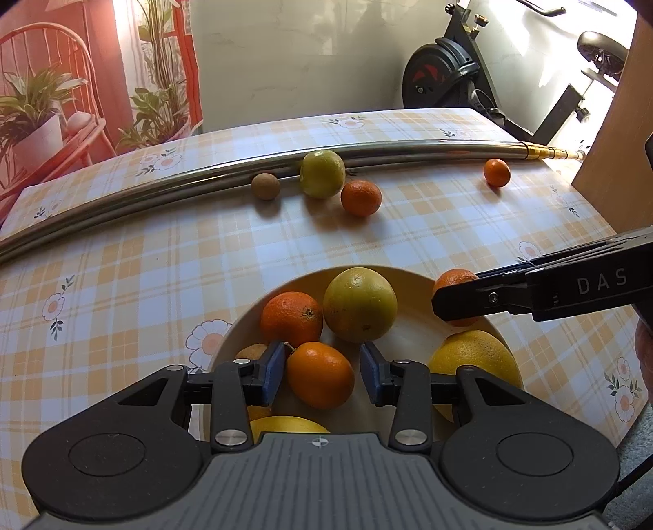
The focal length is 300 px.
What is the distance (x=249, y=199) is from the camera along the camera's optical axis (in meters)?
0.29

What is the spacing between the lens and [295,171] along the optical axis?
30.3 centimetres

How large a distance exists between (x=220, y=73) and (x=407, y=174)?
1135 mm

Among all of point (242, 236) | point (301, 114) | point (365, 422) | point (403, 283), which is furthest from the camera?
point (301, 114)

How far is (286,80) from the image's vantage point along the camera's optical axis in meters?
1.17

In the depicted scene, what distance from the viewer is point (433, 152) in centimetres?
33.8

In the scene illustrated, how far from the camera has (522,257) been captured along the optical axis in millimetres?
261

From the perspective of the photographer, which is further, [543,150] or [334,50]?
[334,50]

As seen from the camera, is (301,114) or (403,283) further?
(301,114)

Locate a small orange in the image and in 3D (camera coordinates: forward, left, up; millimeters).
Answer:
[319, 375], at (146, 1, -49)

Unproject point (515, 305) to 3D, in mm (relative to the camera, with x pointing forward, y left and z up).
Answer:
(116, -87, -13)

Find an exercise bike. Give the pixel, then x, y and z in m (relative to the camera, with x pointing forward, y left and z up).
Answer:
(457, 69), at (0.867, -0.512, 0.772)

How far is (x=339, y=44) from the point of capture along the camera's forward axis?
109.5 cm

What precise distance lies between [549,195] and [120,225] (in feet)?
1.81

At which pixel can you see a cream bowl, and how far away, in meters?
(412, 281), 0.208 meters

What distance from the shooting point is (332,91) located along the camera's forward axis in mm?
1278

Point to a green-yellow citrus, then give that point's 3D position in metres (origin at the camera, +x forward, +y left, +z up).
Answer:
(359, 304), at (0.173, -0.022, -0.016)

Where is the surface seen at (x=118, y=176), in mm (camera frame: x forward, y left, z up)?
(328, 271, 133)

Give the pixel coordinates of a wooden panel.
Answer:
[612, 163]

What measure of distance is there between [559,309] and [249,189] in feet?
0.94

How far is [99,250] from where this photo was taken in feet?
0.81

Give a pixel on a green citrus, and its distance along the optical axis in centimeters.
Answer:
[323, 173], 26.8 centimeters

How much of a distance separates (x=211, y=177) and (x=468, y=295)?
25.6cm
